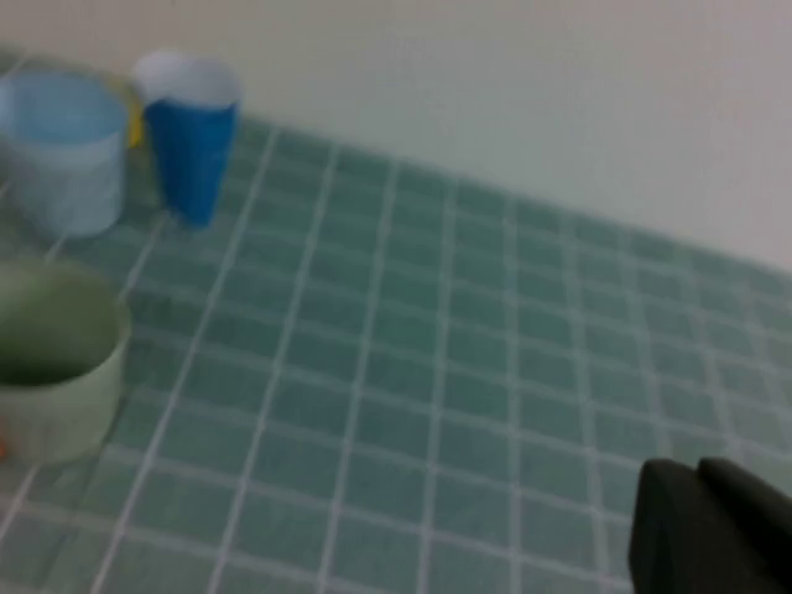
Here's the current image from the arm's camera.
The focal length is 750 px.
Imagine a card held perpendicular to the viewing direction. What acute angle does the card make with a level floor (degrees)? Approx. 47 deg.
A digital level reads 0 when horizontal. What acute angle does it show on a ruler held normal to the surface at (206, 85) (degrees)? Approx. 53 deg.
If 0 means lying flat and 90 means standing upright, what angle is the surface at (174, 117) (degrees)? Approx. 81 deg.
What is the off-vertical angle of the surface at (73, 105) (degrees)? Approx. 19 deg.
